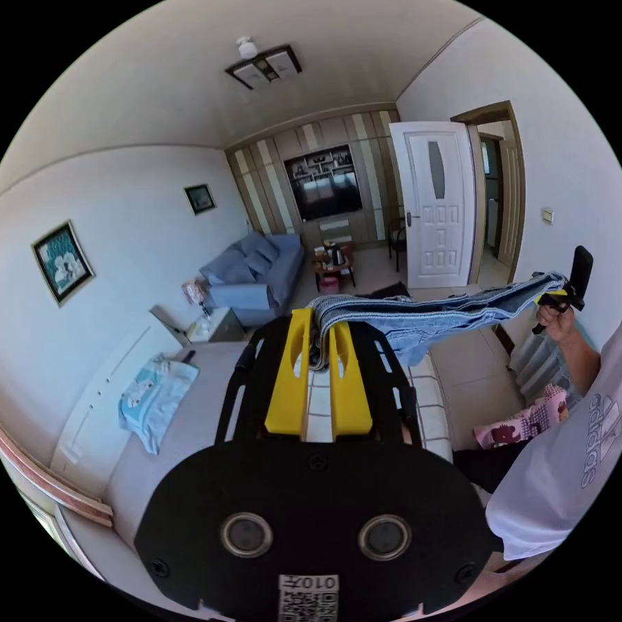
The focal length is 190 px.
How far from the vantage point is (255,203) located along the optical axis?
3.90 m

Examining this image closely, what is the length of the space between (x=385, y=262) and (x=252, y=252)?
2.47 meters

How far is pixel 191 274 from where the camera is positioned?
2320mm

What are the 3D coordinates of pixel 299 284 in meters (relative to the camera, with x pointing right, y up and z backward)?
(-0.206, 0.461, -3.381)

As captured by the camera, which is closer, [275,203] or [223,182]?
[223,182]

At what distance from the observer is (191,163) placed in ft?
7.52

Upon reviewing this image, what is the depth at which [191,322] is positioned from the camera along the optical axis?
2.24 metres

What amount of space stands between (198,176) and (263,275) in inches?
83.82

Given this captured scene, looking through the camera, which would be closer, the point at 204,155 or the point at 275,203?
the point at 204,155

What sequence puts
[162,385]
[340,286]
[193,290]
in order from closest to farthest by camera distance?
[162,385] → [193,290] → [340,286]

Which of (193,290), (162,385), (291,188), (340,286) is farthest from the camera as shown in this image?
(291,188)

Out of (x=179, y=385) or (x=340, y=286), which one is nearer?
(x=179, y=385)

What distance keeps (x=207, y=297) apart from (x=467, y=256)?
3.56 metres

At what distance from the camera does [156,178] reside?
1.69m

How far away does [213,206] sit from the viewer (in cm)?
285.9

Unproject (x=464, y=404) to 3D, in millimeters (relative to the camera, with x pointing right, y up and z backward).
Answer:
(1292, -780, -1208)

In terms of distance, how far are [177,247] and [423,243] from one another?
3197 mm

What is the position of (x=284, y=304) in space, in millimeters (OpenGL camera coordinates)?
(-378, 96, -2697)

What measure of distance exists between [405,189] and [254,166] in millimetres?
3273

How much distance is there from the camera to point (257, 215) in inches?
159.82

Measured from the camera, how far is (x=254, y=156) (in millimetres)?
3227

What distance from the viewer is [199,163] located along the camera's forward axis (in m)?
2.47

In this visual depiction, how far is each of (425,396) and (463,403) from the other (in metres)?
0.81
